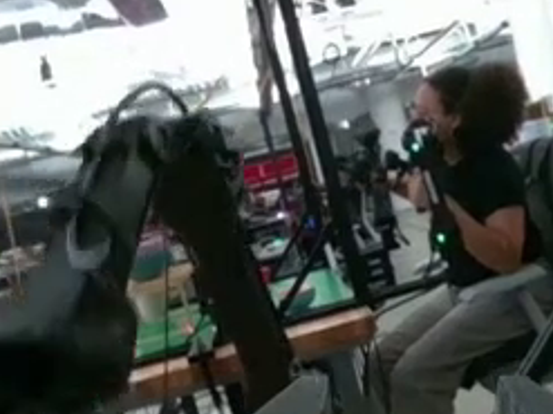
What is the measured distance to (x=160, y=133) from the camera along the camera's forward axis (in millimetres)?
530

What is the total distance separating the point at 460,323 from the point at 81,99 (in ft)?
13.230

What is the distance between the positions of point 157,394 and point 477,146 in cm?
111.1

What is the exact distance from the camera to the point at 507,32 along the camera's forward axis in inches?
198.05

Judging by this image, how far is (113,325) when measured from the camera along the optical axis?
0.398 m

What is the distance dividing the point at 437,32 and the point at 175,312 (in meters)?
3.487

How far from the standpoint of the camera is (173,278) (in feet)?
7.377

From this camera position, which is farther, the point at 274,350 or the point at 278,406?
the point at 274,350

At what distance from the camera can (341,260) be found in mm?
2170

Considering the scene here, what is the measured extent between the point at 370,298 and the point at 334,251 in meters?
0.385

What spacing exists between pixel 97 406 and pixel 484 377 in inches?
68.68

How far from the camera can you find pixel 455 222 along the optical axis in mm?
2059

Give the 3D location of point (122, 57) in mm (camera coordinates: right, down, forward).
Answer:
(-1061, -1035, 5354)

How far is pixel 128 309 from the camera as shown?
422 mm

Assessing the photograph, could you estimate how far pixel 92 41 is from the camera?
17.560ft

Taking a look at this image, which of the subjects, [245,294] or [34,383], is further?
[245,294]

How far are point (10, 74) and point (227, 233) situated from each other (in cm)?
516.7

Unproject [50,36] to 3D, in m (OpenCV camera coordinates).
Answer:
(-1.539, -1.157, 5.337)

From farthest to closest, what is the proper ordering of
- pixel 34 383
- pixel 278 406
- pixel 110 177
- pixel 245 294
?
pixel 245 294
pixel 110 177
pixel 34 383
pixel 278 406

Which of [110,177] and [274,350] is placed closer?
[110,177]

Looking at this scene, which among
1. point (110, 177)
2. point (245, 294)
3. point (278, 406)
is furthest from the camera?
point (245, 294)

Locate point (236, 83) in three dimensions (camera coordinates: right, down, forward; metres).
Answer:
(-0.271, -0.870, 5.378)

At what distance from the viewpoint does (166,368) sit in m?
1.732
